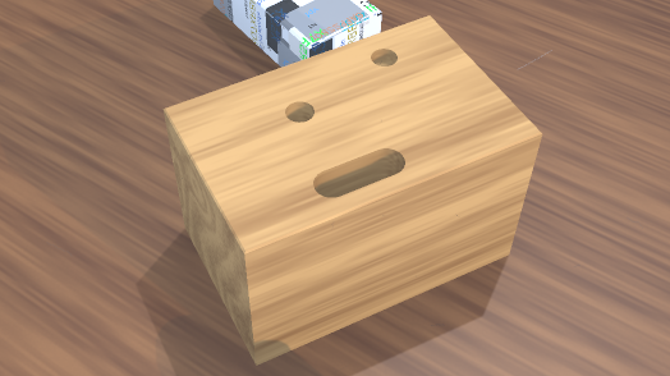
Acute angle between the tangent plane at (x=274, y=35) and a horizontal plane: 90 degrees
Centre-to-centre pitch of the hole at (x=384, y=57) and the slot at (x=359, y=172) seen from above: 5 cm
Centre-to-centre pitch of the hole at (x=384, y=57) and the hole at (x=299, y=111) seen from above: 3 cm
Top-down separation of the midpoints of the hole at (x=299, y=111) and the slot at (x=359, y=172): 3 cm
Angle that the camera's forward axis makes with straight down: 40 degrees
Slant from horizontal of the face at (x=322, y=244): 90 degrees
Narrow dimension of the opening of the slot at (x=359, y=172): 1 cm
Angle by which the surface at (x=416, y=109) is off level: 0 degrees
